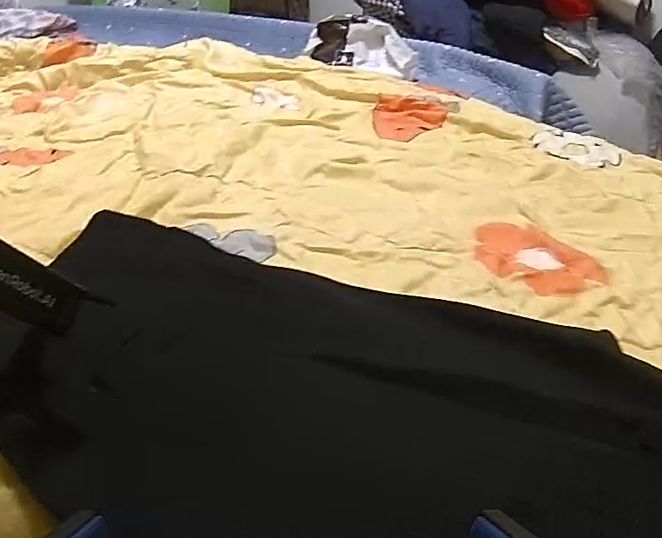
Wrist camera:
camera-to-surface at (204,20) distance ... 130 centimeters
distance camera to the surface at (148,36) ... 132 centimeters
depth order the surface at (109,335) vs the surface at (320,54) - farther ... The surface at (320,54)
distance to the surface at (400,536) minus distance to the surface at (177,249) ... -14 centimeters
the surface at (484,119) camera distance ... 75 centimeters
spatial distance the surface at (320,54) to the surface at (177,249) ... 77 centimeters
